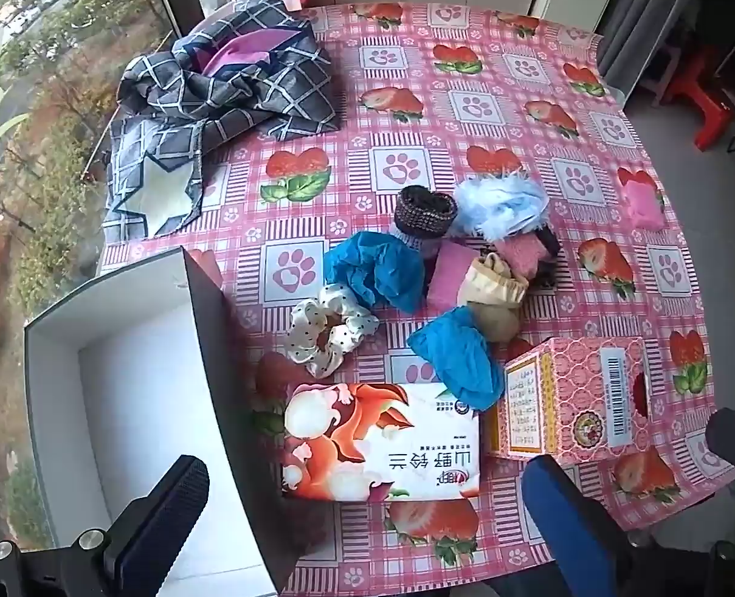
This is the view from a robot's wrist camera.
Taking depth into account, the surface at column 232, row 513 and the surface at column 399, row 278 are 26.4 centimetres apart.
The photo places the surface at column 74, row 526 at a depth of 21.4 centimetres.
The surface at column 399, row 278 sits 31.5 centimetres from the camera.
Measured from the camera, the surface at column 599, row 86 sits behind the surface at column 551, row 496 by 43.0 centimetres.
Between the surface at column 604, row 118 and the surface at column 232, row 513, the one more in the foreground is the surface at column 232, row 513.
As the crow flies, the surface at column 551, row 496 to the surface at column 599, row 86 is 73.3 centimetres.
